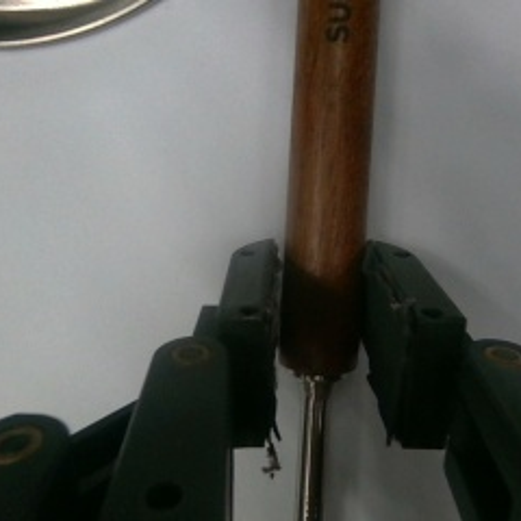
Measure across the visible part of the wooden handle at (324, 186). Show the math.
True span ≈ 1.5 cm
Endpoints: (290, 185), (368, 189)
Span in the image = √((368 - 290)² + (189 - 185)²) = 78 px
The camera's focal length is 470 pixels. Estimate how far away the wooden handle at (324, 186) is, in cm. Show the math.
Depth = focal length × true span / span in the image = 470 × 1.5 / 78 = 9.0 cm
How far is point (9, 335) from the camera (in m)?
0.121
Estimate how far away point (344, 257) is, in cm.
8.8
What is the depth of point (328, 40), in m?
0.084
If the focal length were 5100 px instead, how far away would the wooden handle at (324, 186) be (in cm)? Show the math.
Depth = focal length × true span / span in the image = 5100 × 1.5 / 78 = 98.1 cm
